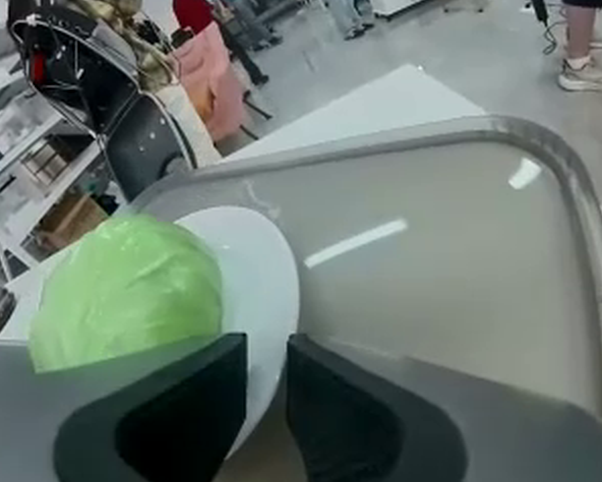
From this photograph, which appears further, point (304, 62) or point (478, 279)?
point (304, 62)

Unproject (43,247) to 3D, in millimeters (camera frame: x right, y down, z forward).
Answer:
(-1753, 115, 1719)

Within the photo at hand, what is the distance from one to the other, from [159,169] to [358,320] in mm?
980

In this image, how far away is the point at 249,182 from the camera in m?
0.235

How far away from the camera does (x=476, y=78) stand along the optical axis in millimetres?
1488

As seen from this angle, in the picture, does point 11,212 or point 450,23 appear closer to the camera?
point 11,212

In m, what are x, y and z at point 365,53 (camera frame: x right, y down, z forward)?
(0.601, -1.617, 2.368)

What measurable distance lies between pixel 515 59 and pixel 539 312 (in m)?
2.027

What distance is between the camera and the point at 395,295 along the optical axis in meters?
0.127

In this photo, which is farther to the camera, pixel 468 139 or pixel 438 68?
pixel 438 68

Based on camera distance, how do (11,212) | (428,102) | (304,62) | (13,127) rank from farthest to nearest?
1. (304,62)
2. (13,127)
3. (11,212)
4. (428,102)

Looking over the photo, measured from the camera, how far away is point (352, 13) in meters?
2.582

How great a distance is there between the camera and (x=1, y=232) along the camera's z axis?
123.3 centimetres

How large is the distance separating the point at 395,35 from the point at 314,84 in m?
0.901

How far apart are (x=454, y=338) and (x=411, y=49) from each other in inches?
101.25

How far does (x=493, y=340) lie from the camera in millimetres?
99

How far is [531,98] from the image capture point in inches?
47.74

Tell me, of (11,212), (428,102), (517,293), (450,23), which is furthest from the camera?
(450,23)

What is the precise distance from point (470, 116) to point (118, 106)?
1068 mm

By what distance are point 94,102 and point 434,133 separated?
44.47 inches

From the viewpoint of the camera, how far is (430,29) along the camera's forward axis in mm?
2112

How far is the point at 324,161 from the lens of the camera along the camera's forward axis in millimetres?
206

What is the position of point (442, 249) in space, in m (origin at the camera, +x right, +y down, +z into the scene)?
(0.060, 0.005, 0.128)
